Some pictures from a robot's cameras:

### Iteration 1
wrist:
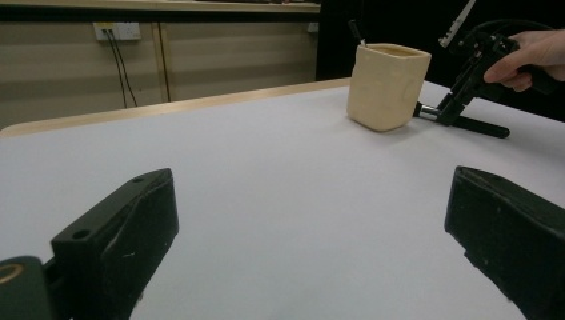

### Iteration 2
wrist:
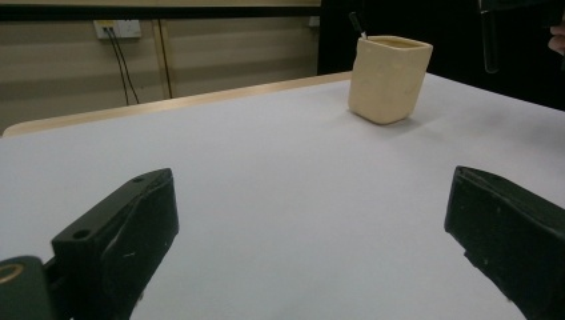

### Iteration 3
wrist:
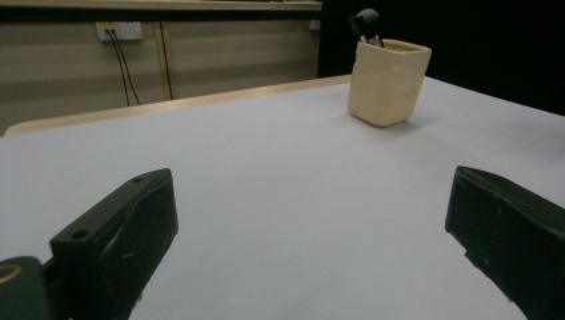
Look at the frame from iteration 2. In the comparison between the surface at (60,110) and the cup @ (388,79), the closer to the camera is the cup @ (388,79).
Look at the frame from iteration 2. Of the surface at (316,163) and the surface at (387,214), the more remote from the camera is the surface at (316,163).
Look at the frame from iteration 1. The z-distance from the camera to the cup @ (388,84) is thirty-eight centimetres.
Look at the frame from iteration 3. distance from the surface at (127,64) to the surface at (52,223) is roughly one hundred twenty-eight centimetres
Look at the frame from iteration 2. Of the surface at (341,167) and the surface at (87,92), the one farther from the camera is the surface at (87,92).
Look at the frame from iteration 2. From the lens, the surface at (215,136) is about thirty-seven centimetres away.
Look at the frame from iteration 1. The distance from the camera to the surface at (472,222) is eight centimetres.
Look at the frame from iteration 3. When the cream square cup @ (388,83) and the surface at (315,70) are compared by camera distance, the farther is the surface at (315,70).
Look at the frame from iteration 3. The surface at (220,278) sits twenty centimetres from the camera.
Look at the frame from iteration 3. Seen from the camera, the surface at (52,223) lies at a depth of twenty-three centimetres.
